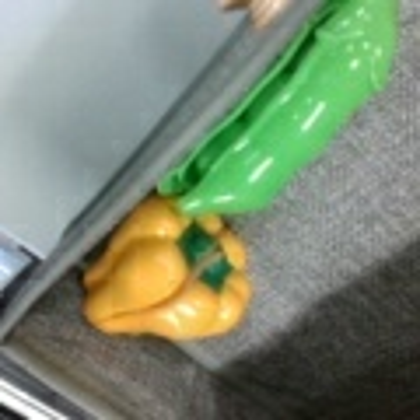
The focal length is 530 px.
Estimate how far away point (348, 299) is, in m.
0.209
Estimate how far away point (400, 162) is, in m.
0.180
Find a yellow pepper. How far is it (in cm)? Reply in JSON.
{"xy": [166, 274], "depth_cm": 16.5}
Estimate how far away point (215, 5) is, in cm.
25.1
